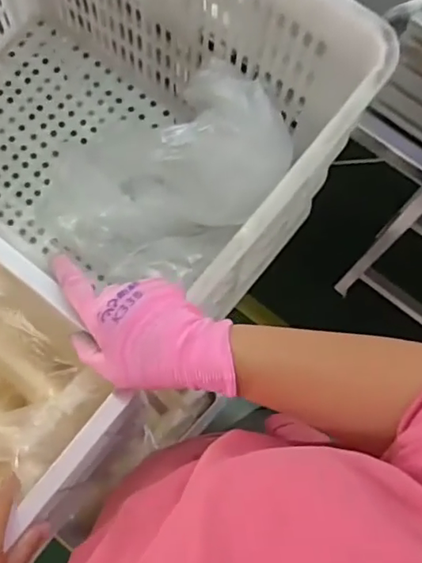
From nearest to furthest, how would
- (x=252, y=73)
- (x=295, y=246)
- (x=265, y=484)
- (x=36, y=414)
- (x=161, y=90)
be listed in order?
(x=265, y=484), (x=36, y=414), (x=252, y=73), (x=161, y=90), (x=295, y=246)

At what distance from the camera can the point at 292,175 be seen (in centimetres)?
49.2

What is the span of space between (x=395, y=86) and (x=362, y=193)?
28.13 inches

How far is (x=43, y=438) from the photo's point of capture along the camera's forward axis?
1.433 feet

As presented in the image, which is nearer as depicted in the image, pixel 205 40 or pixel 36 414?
pixel 36 414

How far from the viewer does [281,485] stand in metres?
0.275

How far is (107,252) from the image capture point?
74.2 centimetres

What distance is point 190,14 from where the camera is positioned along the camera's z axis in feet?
2.225

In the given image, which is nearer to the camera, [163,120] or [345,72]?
[345,72]

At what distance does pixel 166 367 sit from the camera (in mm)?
390

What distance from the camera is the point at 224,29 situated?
26.28 inches

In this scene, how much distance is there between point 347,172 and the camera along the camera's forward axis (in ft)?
4.360

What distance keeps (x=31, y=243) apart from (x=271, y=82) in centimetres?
37.4

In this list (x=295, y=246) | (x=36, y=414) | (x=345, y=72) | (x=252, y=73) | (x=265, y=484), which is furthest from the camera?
(x=295, y=246)

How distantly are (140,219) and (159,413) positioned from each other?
0.375 meters

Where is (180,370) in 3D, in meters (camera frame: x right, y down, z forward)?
(-0.023, 0.064, 0.387)

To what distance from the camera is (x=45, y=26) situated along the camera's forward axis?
2.911 ft

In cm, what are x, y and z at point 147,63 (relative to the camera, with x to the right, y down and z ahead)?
(-9.4, -29.7, 81.1)

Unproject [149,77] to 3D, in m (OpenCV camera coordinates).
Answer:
(-0.095, -0.286, 0.835)

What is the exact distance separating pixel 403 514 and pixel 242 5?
549 mm

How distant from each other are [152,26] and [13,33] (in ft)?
0.855

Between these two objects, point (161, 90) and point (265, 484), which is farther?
point (161, 90)

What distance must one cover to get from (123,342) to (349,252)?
1066 millimetres
